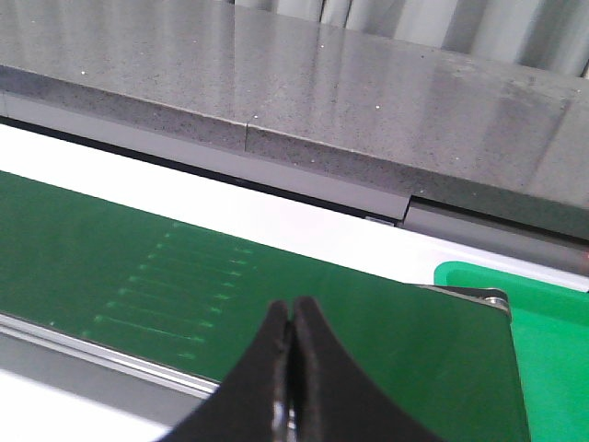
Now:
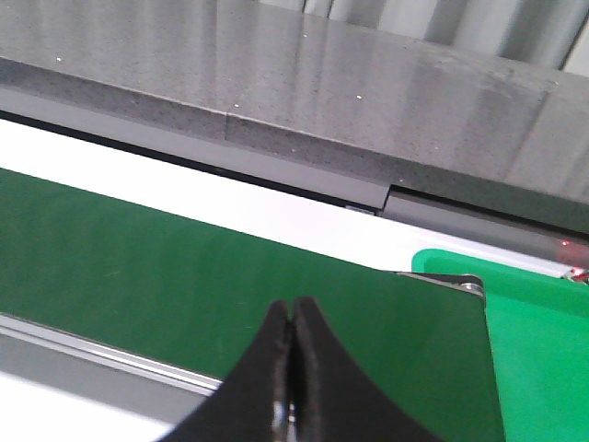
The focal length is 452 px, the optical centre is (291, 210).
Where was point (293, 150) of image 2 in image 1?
[312, 161]
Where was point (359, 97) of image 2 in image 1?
[377, 107]
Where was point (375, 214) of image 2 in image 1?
[396, 225]
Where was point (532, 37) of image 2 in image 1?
[552, 44]
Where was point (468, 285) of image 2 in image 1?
[493, 299]
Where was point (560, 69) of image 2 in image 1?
[582, 76]
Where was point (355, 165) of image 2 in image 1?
[375, 175]
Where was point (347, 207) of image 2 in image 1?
[367, 218]
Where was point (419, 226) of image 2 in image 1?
[439, 237]
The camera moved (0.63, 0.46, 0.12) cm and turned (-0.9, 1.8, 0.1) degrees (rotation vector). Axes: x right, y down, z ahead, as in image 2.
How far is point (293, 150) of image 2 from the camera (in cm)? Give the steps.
Match in image 1: (312, 161)
Lens distortion: small
With the camera's turn undone = (312, 161) rotated by (0.9, -1.8, -0.1) degrees = (298, 154)
Parallax in x = 298 - 293 = 5 px, too small to triangulate
Estimated depth ~ 56.6 cm
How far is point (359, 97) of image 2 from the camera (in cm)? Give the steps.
Match in image 1: (377, 107)
Lens distortion: small
With the camera's turn undone = (377, 107) rotated by (0.9, -1.8, -0.1) degrees = (362, 100)
Parallax in x = 362 - 359 = 3 px, too small to triangulate
Estimated depth ~ 68.2 cm
